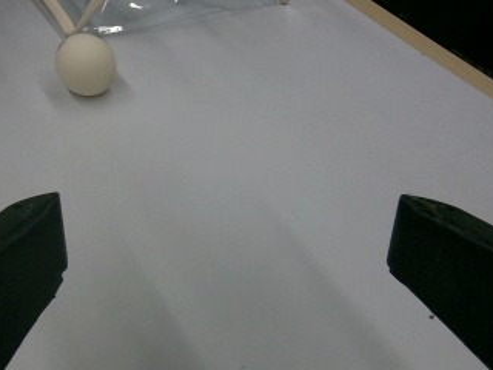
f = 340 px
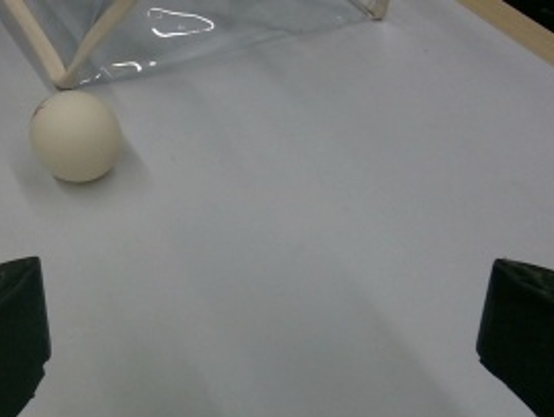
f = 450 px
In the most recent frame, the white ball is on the left.
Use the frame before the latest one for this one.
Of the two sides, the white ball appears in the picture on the left.
